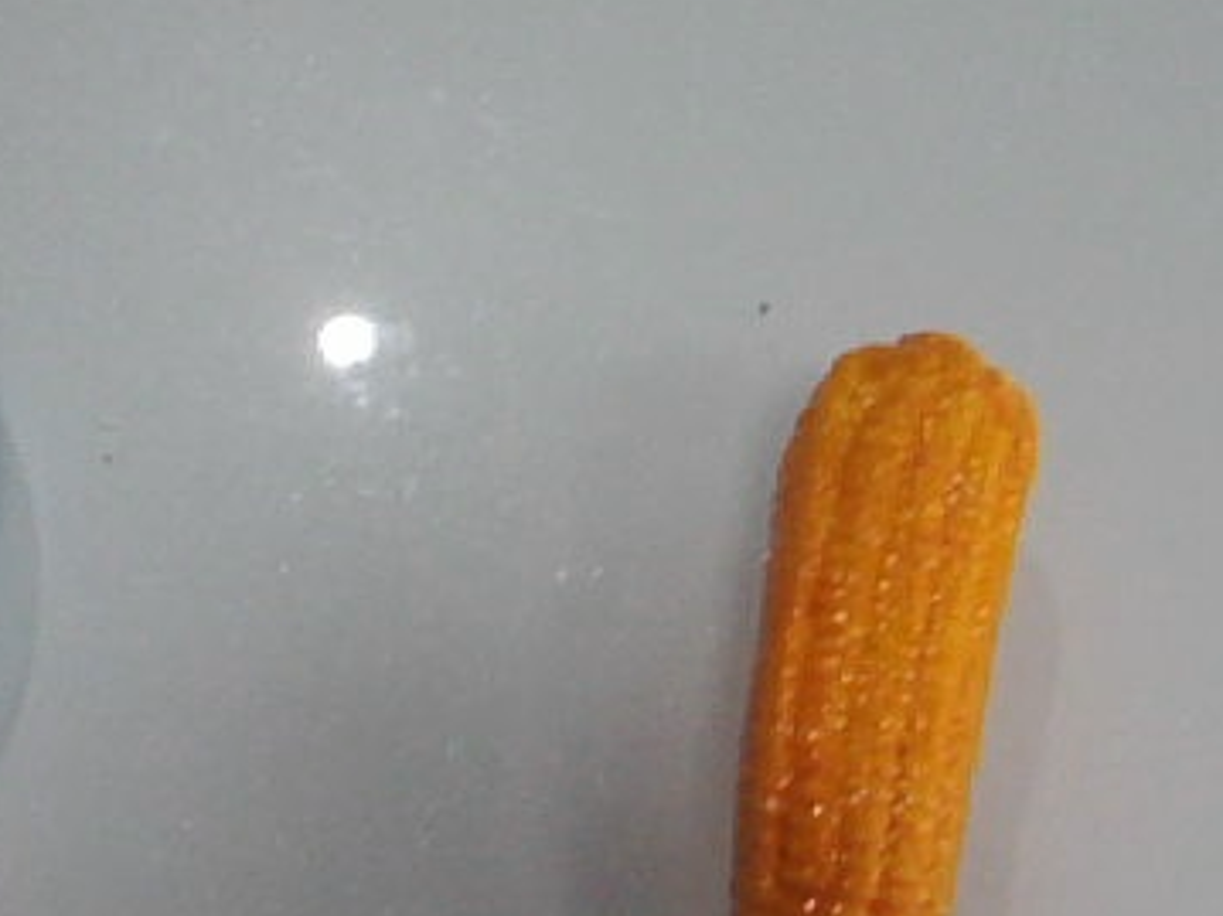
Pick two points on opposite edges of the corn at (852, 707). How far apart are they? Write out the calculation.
True span ≈ 4.0 cm
Edges: (754, 689), (978, 731)
Span in the image = √((978 − 754)² + (731 − 689)²) = 228 px
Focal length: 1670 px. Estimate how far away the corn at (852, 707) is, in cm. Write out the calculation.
Distance from the camera = focal length × true span ÷ span in the image = 1670 × 4.0 ÷ 228 = 29.3 cm
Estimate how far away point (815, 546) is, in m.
0.298
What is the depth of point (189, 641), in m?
0.335
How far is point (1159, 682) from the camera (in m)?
0.329
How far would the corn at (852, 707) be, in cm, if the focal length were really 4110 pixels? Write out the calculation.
Distance from the camera = focal length × true span ÷ span in the image = 4110 × 4.0 ÷ 228 = 72.1 cm
